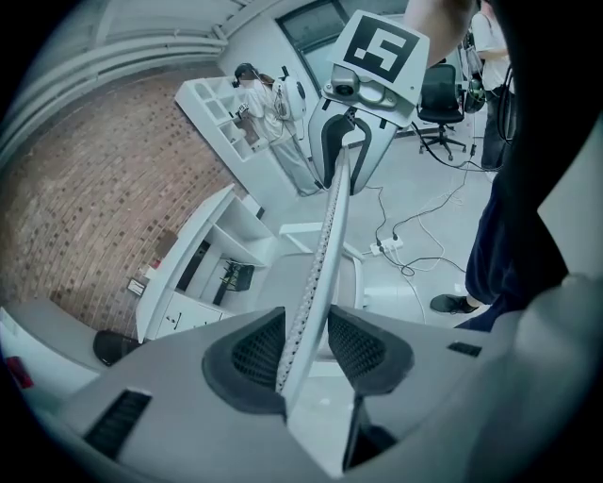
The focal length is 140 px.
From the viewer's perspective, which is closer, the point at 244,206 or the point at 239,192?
the point at 244,206

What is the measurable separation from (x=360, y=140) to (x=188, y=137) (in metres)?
2.370

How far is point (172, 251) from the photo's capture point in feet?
2.674

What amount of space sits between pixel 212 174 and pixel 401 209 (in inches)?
77.05

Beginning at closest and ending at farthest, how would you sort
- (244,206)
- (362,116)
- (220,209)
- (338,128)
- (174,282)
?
(362,116) → (338,128) → (174,282) → (220,209) → (244,206)

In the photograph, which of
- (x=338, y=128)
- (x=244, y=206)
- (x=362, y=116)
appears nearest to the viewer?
(x=362, y=116)

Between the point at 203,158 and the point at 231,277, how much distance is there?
1373mm

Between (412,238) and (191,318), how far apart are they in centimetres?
155.3

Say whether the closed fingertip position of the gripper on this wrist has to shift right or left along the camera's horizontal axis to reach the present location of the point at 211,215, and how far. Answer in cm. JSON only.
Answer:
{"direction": "left", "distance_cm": 63.0}

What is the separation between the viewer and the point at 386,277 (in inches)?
31.66

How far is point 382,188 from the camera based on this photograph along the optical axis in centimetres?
125.6

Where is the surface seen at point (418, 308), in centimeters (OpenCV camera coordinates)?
(64.0, 38.6, 61.8)

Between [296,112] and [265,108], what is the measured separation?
0.286m

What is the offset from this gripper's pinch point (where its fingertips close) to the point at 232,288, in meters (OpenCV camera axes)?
(-0.753, 0.463, 1.238)

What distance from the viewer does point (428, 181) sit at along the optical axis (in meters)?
1.043

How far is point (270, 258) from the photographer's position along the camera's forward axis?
136.2 centimetres

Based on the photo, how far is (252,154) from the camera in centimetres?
148.5

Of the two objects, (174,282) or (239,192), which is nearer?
(174,282)

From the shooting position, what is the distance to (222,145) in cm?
128.5

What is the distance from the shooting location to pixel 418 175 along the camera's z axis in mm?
1132

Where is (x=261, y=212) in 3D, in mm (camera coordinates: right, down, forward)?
(-613, -378, 1995)

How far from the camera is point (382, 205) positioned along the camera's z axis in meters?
1.140

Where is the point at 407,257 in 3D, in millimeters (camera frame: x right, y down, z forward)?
(678, 120, 808)

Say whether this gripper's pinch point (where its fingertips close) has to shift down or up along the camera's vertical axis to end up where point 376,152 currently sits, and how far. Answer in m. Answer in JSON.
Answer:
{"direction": "up", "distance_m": 0.150}

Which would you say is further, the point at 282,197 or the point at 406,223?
the point at 282,197

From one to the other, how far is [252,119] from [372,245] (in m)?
1.532

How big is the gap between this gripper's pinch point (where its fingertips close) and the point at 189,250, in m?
0.928
